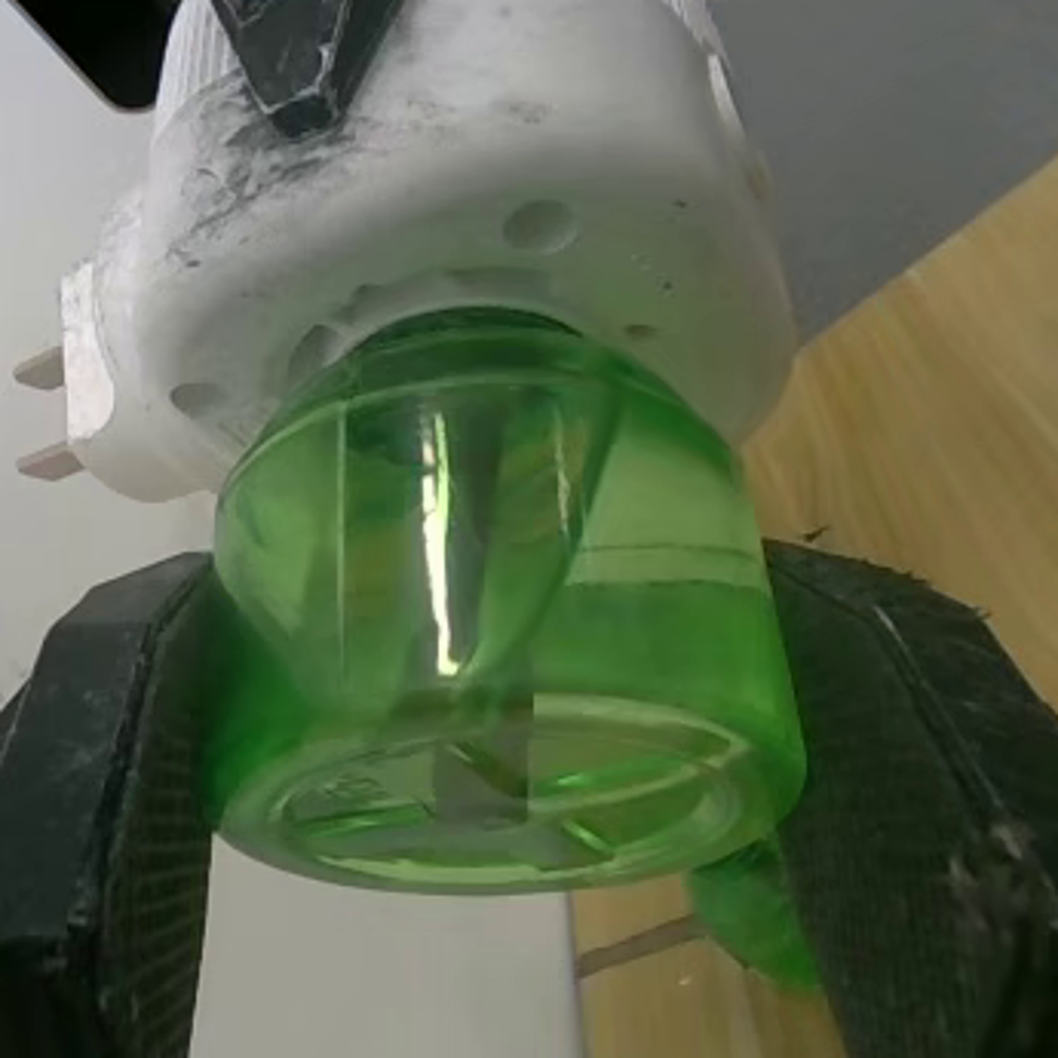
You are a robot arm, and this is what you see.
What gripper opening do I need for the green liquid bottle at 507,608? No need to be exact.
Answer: roughly 4 centimeters
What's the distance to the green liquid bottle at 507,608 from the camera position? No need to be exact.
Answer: roughly 7 centimeters
